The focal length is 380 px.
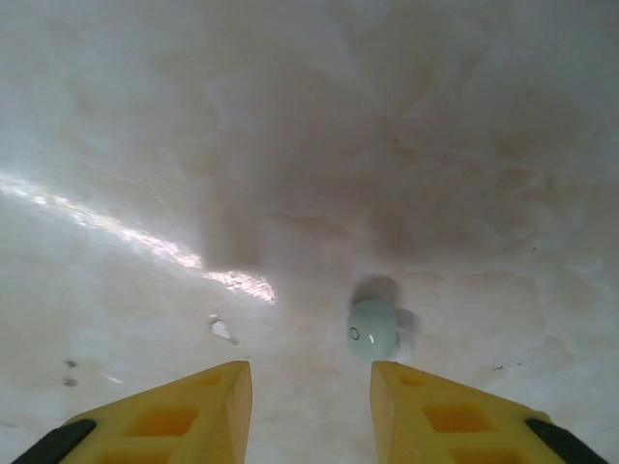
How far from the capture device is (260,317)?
12.3 cm

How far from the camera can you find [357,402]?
5.60 inches

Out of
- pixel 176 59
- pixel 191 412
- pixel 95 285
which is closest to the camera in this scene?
pixel 191 412

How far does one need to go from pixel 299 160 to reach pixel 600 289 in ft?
0.37

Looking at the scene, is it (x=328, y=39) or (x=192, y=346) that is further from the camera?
(x=192, y=346)

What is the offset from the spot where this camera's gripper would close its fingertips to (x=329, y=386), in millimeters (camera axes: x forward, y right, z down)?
(44, 6, 19)

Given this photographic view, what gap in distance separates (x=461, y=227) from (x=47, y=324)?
0.431 ft

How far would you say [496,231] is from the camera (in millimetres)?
117

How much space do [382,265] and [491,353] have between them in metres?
0.06

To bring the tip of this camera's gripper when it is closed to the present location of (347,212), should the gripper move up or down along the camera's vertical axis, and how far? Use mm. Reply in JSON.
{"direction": "up", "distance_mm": 42}

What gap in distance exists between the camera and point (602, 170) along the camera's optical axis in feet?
0.37

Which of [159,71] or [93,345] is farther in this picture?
[93,345]

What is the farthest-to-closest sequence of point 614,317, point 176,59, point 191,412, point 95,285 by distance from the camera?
1. point 614,317
2. point 95,285
3. point 176,59
4. point 191,412

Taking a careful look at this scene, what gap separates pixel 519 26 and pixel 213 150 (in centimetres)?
8.4

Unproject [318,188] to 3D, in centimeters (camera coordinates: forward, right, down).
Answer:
(10.7, 0.3, -1.3)

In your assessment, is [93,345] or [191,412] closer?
[191,412]

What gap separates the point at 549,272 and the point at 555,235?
0.044 ft

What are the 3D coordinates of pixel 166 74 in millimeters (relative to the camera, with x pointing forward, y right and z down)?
(92, -35, -39)

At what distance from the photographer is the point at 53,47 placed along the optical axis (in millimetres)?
87

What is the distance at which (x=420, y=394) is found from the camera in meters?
0.07

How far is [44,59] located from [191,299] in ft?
0.24

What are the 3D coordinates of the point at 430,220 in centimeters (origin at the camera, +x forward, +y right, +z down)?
(11.4, 3.6, -0.5)

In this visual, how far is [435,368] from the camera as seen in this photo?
0.455 feet

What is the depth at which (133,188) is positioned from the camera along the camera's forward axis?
0.335 feet

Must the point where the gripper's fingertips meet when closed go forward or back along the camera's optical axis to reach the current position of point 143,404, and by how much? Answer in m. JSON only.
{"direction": "back", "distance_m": 0.024}

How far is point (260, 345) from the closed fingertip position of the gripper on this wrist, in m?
0.04

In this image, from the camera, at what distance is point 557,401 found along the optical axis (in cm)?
15.2
